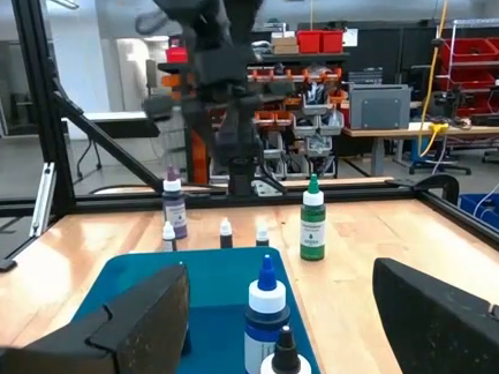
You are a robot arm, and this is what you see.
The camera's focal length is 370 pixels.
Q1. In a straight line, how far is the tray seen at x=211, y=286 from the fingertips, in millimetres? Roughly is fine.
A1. That's about 332 millimetres.

